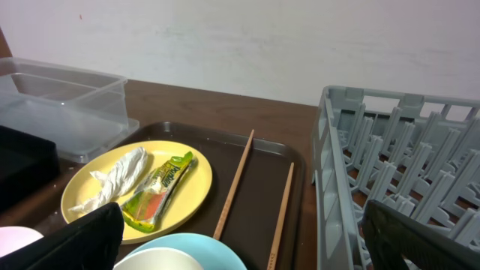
Q1. After a 8.2 centimeters push forward along its pointing axis, is the end effector still shy of the wrapper at (157,190)? Yes or no?
A1. Yes

Q2. distance left right from fingers to the wrapper at (157,190)?
A2. 10.7 centimeters left

